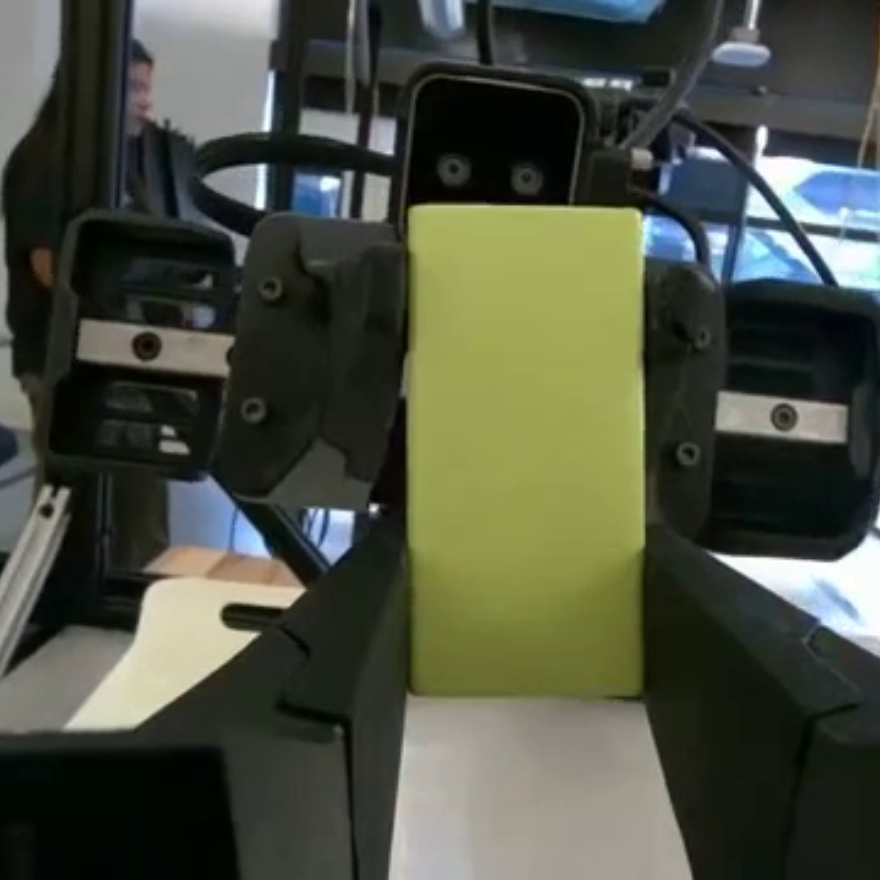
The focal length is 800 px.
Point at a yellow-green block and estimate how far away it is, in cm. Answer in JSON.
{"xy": [524, 375], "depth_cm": 9.6}
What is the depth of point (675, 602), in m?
0.086
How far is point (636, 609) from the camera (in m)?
0.094
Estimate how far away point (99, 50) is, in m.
0.505
